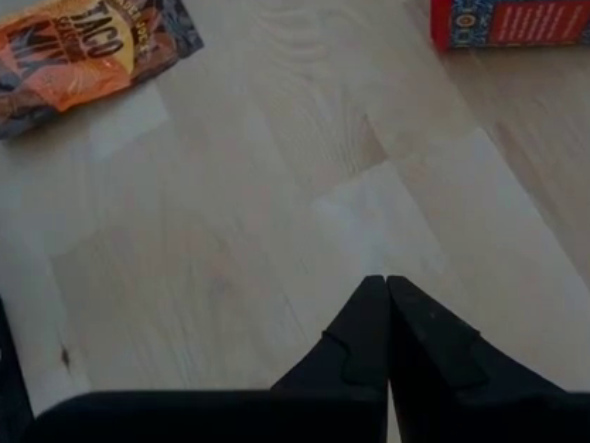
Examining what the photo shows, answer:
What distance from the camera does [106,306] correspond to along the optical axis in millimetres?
231

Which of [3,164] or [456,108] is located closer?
[456,108]

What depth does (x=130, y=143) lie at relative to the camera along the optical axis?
246 mm

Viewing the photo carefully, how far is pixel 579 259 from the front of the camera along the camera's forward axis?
0.179 m

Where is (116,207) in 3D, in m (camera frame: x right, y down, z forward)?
(-0.089, -0.007, 0.241)

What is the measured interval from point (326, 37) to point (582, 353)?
0.603ft

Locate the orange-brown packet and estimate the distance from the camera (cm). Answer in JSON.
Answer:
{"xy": [62, 44], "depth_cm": 25.3}

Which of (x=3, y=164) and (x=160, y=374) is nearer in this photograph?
(x=160, y=374)

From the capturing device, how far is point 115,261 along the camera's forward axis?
235mm

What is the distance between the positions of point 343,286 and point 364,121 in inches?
3.07

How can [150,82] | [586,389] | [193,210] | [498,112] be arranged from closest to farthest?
1. [586,389]
2. [498,112]
3. [193,210]
4. [150,82]

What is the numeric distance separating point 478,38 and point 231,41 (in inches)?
4.90

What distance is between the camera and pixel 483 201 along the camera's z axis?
0.193 m

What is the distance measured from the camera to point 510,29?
7.22 inches

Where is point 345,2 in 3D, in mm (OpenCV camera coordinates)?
(26, -111, 230)

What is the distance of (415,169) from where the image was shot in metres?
0.204

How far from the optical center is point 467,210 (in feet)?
0.638

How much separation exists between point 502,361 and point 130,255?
0.663ft
